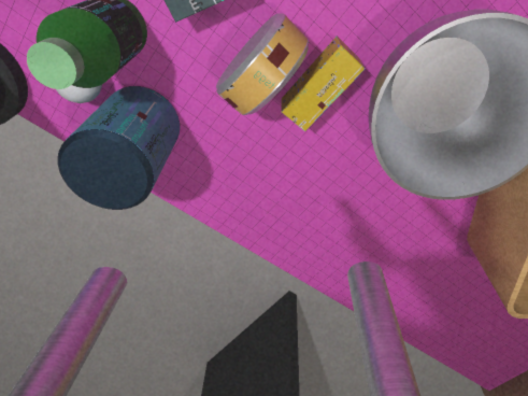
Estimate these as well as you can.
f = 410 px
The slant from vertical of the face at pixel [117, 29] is 0°.
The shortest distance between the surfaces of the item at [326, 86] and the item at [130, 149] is 4.1in.
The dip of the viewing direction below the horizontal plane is 56°.
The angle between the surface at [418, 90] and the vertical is 90°.
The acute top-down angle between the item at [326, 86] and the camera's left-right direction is 51°.
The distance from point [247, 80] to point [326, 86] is 3.3in.
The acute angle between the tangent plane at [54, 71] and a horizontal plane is 0°.
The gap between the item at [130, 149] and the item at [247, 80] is 2.4in.
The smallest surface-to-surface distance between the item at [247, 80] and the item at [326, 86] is 0.8in.
